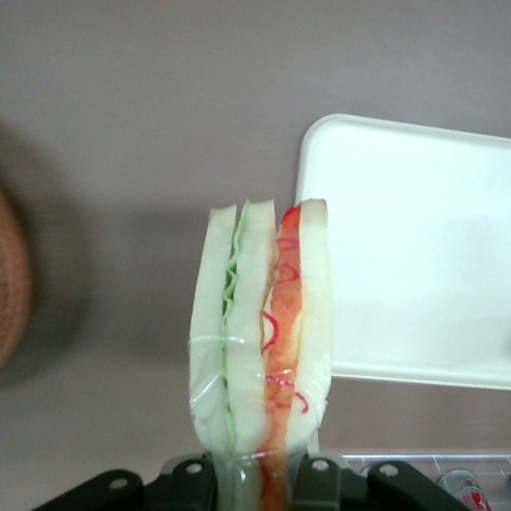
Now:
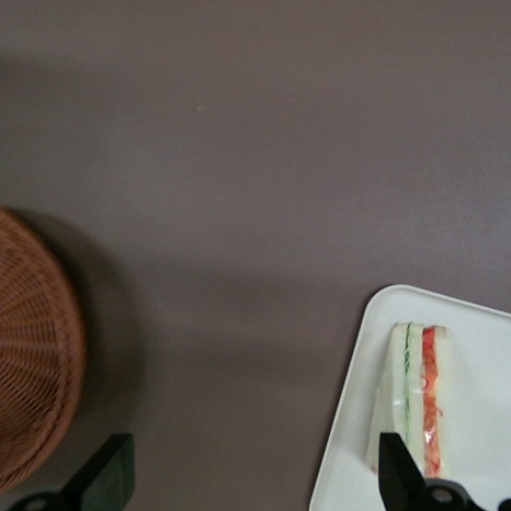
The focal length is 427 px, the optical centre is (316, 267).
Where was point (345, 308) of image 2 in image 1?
[282, 148]
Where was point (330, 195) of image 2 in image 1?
[246, 24]
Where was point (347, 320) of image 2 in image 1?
[285, 161]
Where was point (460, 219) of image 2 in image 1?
[386, 35]
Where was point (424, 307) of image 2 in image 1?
[361, 135]
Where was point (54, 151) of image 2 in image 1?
out of view
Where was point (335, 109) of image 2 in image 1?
out of view
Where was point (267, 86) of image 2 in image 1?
out of view
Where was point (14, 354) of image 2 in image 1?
out of view
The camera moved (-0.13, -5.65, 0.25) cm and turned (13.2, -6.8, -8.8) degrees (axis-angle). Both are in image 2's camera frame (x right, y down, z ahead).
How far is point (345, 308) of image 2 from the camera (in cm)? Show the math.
In image 1: (282, 148)
Lens distortion: small
Without the rotation = (282, 148) rotated by (-13.2, 6.8, 8.8) degrees = (344, 249)
Parallax in y = 249 − 308 = -59 px
Pixels from centre = 249 − 267 = -18 px
Depth = (focal length × move down − pixels from centre × move ahead) / parallax = (427 × (-5.65) − (-18) × 0.25) / (-59) = (-2412.55 − (-4.5)) / (-59) = -2408.05 / (-59) = 40.8 cm
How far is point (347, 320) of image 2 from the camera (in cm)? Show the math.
In image 1: (285, 161)
Lens distortion: small
Without the rotation = (285, 161) rotated by (-13.2, 6.8, 8.8) degrees = (345, 262)
Parallax in y = 262 − 320 = -58 px
Pixels from centre = 262 − 267 = -5 px
Depth = (focal length × move down − pixels from centre × move ahead) / parallax = (427 × (-5.65) − (-5) × 0.25) / (-58) = (-2412.55 − (-1.25)) / (-58) = -2411.3 / (-58) = 41.6 cm
